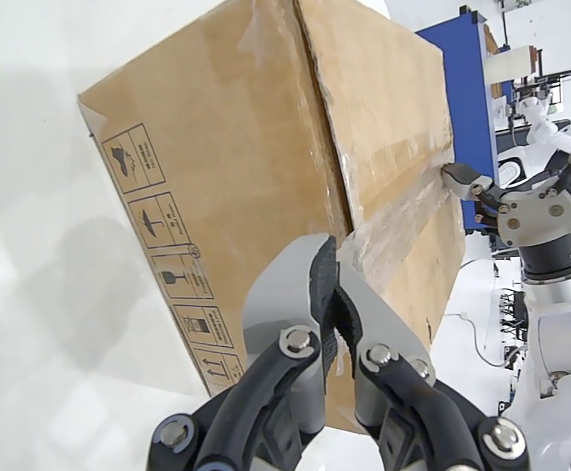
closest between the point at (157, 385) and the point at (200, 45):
the point at (200, 45)
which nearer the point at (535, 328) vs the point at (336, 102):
the point at (336, 102)
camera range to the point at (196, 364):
27.2cm
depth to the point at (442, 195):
33.1cm
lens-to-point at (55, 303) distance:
20.9cm
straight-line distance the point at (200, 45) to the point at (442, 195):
26.0cm
